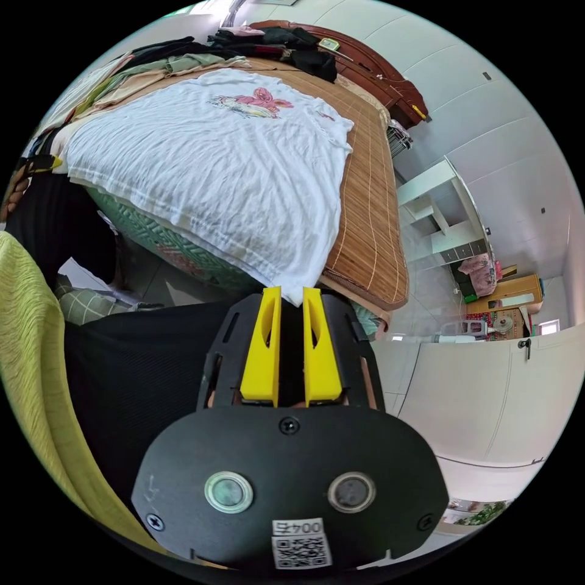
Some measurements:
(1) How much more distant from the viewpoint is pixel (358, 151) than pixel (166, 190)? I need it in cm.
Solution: 25 cm
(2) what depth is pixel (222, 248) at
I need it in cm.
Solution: 19 cm
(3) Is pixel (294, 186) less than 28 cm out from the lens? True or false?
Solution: true
